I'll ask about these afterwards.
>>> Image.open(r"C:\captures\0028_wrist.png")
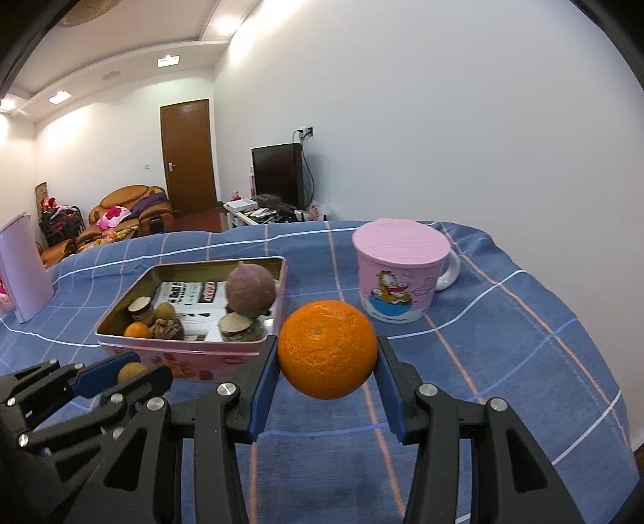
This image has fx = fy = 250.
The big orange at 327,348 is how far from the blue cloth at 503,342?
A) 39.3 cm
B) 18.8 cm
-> B)
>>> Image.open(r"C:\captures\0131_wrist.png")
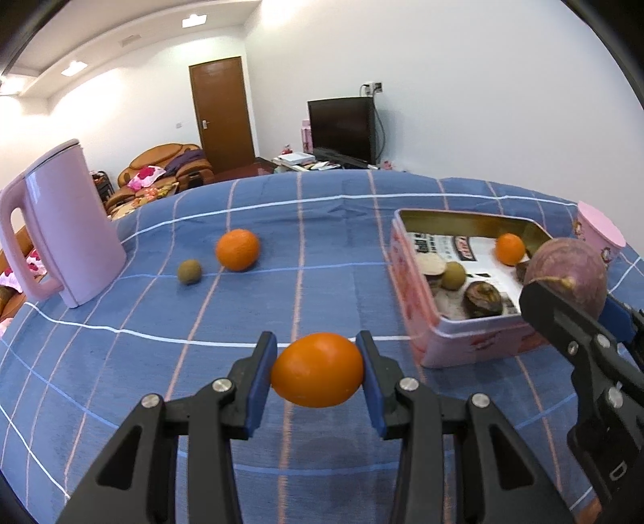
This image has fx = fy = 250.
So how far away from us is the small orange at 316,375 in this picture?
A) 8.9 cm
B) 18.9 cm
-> A)
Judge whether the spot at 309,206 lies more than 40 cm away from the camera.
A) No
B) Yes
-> A)
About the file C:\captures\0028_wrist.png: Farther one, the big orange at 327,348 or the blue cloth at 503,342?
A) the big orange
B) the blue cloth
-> B)
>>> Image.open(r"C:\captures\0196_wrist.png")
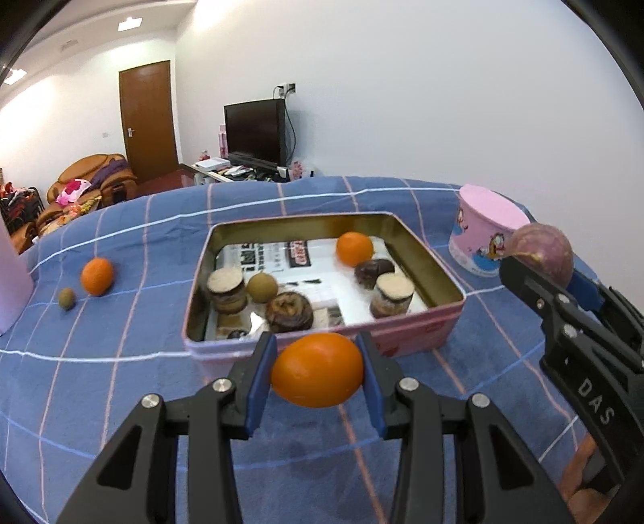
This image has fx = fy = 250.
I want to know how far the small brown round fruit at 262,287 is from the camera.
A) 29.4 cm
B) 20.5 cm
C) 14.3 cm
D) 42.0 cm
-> B)
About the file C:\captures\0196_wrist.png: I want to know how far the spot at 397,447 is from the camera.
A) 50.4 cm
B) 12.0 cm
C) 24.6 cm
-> B)
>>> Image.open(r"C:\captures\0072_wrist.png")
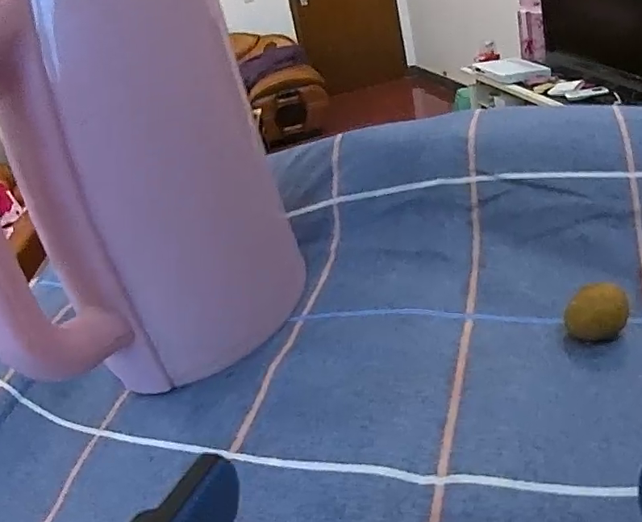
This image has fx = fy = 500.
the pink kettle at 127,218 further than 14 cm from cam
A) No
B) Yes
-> B)
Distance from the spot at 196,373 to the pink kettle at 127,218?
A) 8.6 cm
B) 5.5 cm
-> A)
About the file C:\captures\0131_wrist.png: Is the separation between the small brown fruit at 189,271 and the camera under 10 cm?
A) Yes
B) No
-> B)
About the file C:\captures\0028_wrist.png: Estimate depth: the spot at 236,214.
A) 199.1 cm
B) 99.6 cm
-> A)
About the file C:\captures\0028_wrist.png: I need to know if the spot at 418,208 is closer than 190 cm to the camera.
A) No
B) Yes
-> B)
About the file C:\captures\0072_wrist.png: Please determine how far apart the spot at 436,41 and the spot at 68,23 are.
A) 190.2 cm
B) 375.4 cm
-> B)
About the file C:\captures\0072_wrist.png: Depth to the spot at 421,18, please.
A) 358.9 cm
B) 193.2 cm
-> A)
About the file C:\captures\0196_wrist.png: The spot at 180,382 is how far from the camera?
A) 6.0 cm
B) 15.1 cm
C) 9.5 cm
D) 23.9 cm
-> B)
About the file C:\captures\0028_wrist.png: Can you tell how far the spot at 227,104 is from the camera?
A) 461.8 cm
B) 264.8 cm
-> B)
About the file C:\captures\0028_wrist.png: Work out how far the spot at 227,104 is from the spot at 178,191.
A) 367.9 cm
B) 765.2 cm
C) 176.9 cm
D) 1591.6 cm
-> C)
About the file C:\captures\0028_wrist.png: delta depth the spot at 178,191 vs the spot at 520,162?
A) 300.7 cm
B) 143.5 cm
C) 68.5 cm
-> A)
